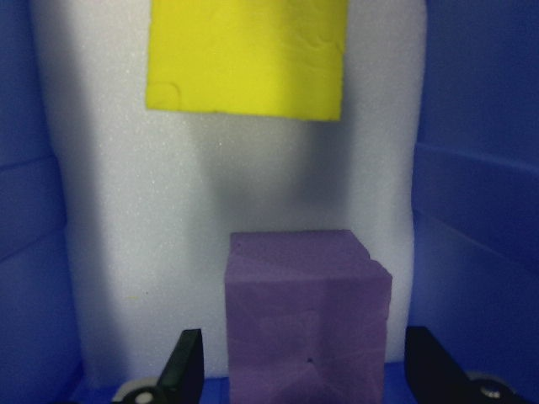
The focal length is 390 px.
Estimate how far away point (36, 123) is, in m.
0.167
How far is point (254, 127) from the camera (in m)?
0.181
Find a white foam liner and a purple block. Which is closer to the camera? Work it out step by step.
White foam liner: pixel (126, 235), depth ≈ 18.8 cm
Purple block: pixel (305, 316), depth ≈ 13.8 cm
Compare the depths: 13.8 < 18.8
Answer: purple block
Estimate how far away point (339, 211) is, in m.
0.192
